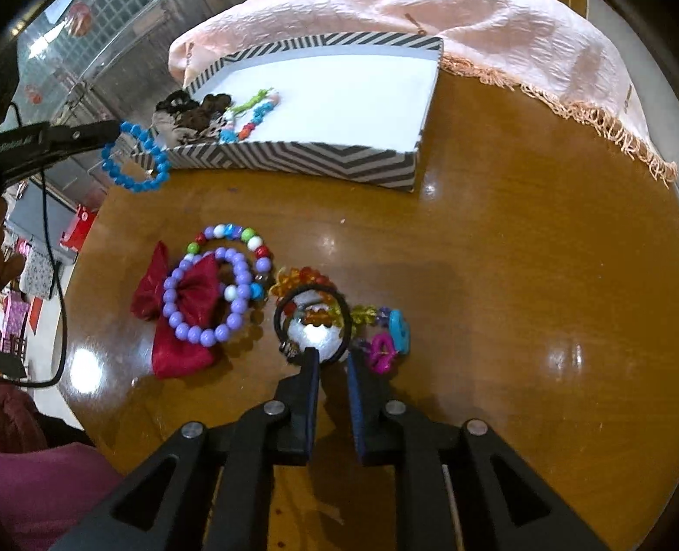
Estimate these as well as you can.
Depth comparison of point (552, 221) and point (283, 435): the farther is point (552, 221).
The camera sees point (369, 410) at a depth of eight centimetres.
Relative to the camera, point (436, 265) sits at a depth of fourteen centimetres.
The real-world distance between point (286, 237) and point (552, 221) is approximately eighteen centimetres.
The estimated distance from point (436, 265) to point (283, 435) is twelve centimetres.
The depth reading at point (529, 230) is fourteen centimetres.
